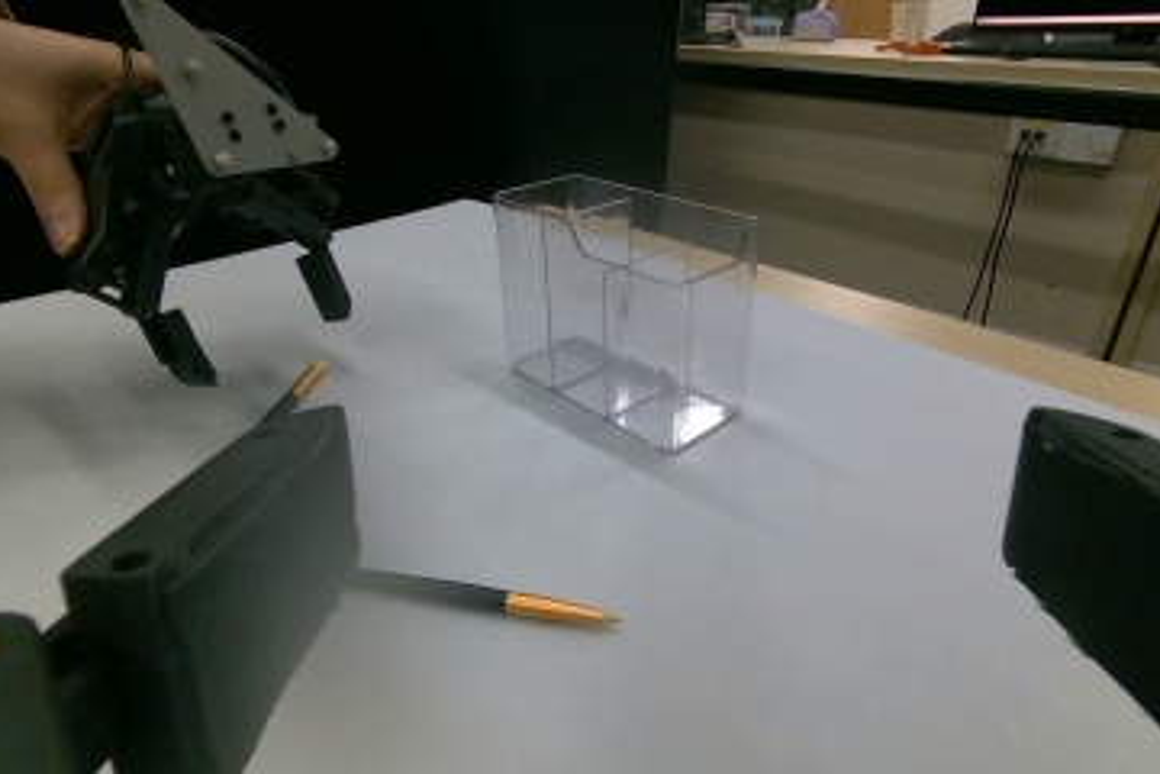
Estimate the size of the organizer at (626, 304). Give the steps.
Actual size ≈ 12.5 cm
Edges: (608, 425), (629, 187)
Size in the image = √((629 − 608)² + (425 − 187)²) = 239 px
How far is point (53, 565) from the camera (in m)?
0.266
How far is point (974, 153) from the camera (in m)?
1.315
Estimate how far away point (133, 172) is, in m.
0.305
